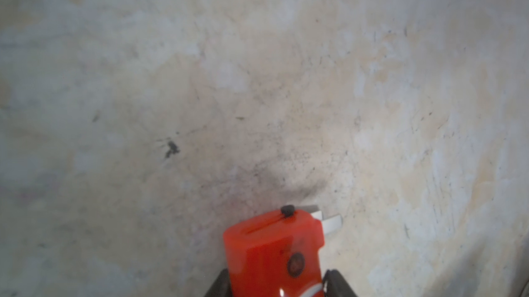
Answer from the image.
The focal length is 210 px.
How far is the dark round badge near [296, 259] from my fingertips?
The fingertips are 3 cm from the dark round badge near [296, 259].
